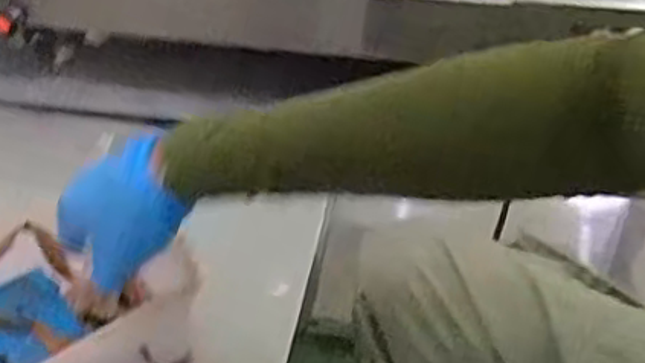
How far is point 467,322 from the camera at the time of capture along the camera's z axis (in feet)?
2.175

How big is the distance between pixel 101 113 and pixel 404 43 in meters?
0.323

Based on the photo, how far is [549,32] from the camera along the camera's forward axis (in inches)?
31.41

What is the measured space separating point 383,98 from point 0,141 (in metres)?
0.540

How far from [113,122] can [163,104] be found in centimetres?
5.8

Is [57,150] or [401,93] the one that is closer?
[401,93]

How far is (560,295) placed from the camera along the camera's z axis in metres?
0.672

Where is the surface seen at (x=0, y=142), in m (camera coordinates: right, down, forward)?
(-0.341, -0.041, 0.884)

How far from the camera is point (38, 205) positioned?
0.851 meters

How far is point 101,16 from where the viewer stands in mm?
876

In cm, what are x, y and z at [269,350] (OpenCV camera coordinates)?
(-4.7, 14.5, 75.1)

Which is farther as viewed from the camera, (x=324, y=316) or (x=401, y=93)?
(x=324, y=316)

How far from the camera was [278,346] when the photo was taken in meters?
0.754

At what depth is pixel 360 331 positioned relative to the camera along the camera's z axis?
0.734m

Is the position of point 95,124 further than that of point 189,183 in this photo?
Yes

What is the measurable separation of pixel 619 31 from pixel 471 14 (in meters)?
0.127

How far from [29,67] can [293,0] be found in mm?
313

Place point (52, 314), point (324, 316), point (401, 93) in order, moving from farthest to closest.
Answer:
point (324, 316), point (52, 314), point (401, 93)

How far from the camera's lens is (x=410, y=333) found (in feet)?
2.242

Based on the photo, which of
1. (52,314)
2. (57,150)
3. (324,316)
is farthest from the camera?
(324,316)

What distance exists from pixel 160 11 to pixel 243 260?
0.940 ft

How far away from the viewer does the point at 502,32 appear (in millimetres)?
801

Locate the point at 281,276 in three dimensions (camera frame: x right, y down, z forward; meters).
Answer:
(-0.036, 0.082, 0.747)
